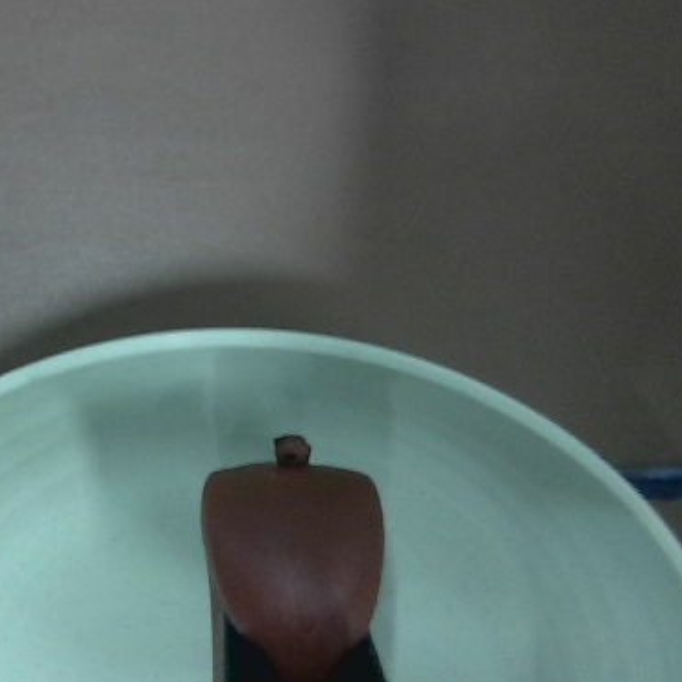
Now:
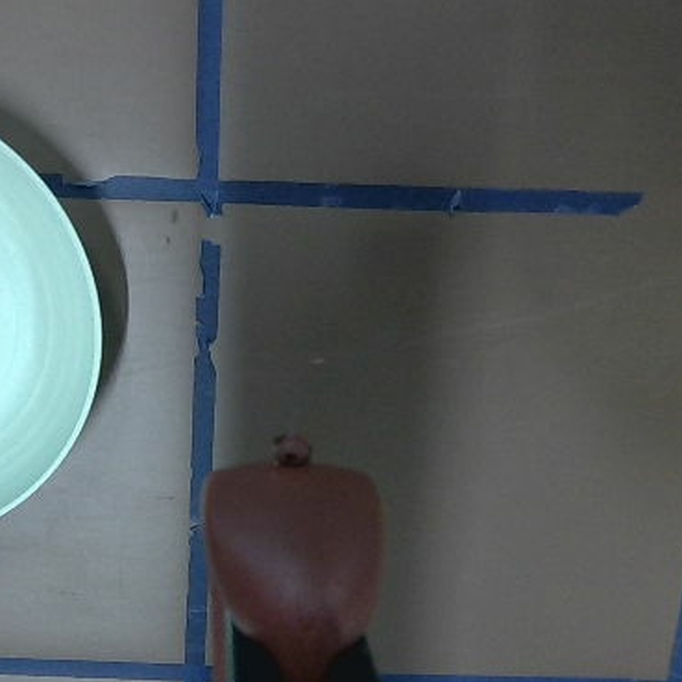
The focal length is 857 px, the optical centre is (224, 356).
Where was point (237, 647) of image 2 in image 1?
on the gripper
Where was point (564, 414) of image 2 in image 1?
out of view
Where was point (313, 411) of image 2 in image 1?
out of view
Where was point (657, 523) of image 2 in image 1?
out of view
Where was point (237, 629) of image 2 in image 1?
on the gripper
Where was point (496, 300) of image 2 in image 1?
out of view
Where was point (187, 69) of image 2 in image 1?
out of view
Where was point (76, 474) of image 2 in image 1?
out of view
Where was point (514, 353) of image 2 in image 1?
out of view
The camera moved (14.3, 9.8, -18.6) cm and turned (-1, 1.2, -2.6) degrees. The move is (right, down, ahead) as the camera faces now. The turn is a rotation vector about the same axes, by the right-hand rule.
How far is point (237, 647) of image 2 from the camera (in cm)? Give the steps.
Same point in image 1: it moves with the camera, so can't triangulate
Depth by eye: about 14.3 cm
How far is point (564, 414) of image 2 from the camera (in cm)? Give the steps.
Same point in image 1: out of view, so can't triangulate
Depth by eye: about 39.1 cm
